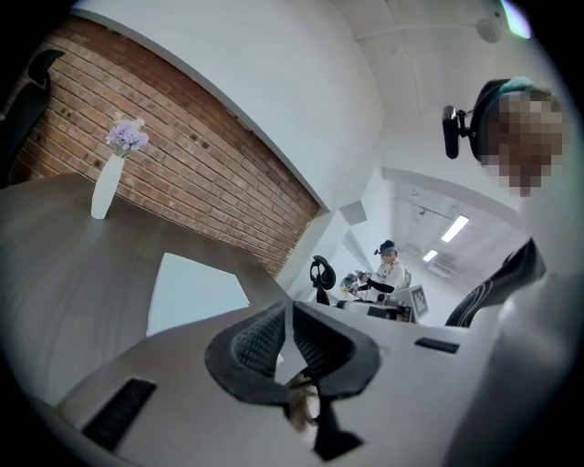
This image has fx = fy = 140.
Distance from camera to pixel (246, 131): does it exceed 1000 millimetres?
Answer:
No
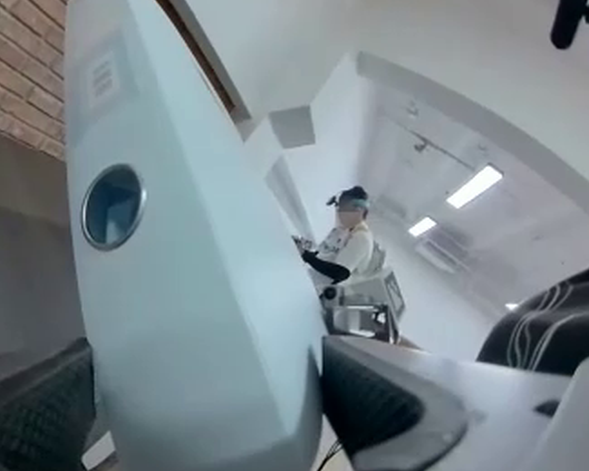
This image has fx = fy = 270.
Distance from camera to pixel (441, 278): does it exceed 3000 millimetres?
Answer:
Yes
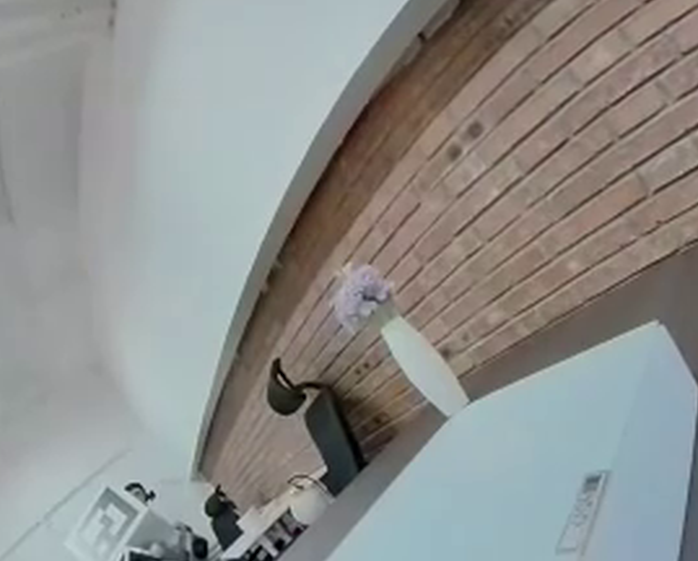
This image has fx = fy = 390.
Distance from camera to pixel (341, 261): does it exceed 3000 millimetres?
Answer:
No
